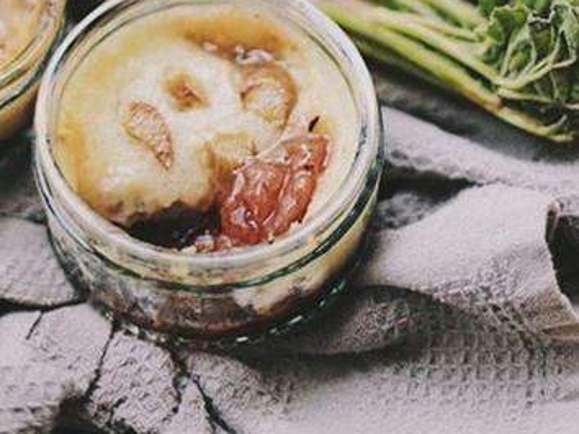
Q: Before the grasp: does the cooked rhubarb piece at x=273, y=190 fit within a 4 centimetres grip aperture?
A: yes
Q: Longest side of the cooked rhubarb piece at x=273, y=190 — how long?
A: 3.5 centimetres
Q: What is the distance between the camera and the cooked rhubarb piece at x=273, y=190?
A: 54.9 centimetres
